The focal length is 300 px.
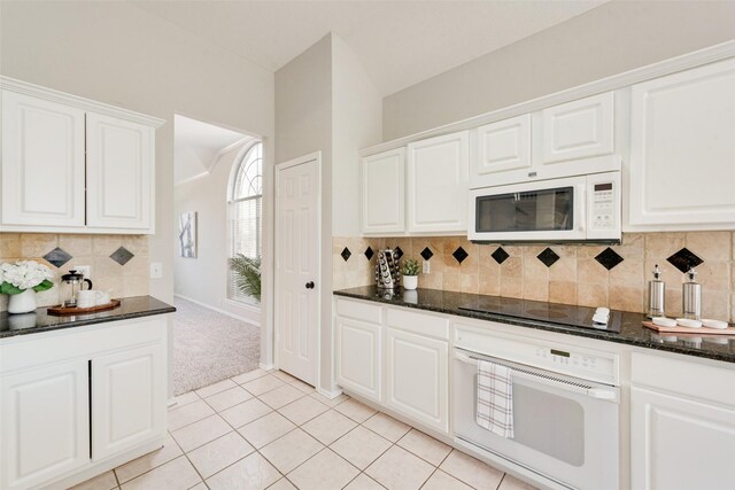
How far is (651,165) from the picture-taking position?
60.8 inches

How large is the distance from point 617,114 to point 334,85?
2.07 metres

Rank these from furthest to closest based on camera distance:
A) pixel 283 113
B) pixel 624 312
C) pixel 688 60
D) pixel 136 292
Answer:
pixel 283 113 > pixel 136 292 > pixel 624 312 > pixel 688 60

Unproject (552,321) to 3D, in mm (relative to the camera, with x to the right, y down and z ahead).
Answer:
(997, 413, 1628)

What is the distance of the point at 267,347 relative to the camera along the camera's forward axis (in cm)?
322

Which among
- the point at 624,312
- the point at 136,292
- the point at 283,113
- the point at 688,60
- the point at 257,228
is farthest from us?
the point at 257,228

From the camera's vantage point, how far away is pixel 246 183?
5.25 m

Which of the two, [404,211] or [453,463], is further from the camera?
[404,211]

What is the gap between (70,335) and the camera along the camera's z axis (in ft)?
5.27

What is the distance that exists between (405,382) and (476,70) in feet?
8.48

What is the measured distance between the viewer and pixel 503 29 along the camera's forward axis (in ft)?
7.60

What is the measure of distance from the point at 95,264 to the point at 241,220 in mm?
3177

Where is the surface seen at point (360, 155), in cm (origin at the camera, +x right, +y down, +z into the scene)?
(-7, -85, 289)

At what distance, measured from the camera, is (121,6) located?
90.2 inches

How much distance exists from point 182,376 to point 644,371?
140 inches

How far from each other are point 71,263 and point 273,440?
1840 millimetres

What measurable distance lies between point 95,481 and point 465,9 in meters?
3.91

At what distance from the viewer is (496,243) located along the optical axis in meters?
2.12

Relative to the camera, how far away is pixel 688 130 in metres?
1.45

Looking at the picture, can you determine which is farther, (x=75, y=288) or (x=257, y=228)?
(x=257, y=228)

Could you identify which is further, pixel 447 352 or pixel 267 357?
pixel 267 357

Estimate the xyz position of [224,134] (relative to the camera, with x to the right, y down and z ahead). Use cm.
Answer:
(-230, -177, 488)

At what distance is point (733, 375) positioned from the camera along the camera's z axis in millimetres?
1180
